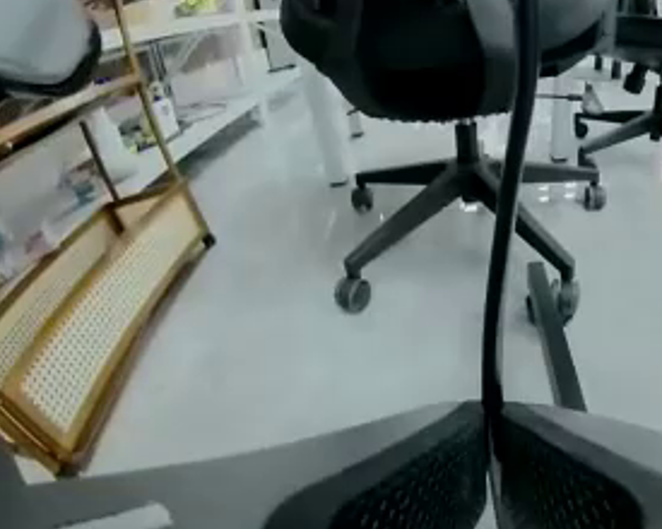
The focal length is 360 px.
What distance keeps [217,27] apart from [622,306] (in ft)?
6.52

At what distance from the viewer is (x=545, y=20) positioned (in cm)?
30.9

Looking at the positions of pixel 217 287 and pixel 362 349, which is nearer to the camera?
pixel 362 349

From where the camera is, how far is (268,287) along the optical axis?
856 mm

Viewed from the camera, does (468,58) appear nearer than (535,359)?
Yes

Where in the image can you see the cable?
(521, 75)

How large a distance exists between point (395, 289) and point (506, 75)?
1.510 ft

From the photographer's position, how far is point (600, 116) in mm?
938

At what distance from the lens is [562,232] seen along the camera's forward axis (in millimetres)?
689

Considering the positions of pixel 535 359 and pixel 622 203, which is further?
pixel 622 203

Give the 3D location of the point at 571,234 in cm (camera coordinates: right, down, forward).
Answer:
(51.1, -5.7, 67.2)

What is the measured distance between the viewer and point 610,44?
0.57m

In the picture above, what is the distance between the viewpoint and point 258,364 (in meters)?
0.69

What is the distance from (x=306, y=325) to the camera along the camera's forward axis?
0.72 m

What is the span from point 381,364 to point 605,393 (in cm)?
34.7

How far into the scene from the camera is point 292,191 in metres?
1.25

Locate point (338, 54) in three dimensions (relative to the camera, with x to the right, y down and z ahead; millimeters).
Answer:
(-7, -260, 433)

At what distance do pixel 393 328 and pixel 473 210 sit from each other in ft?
1.32
